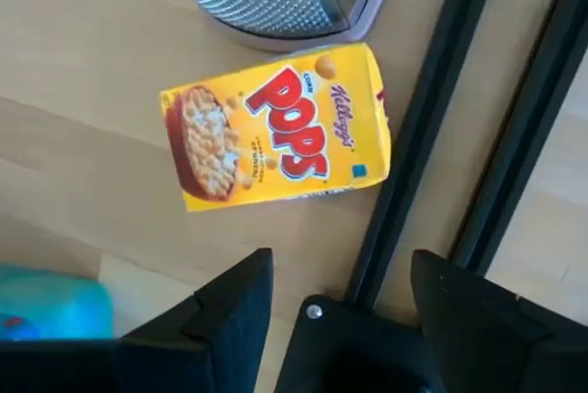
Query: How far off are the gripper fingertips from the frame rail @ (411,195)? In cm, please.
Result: 12.6 cm
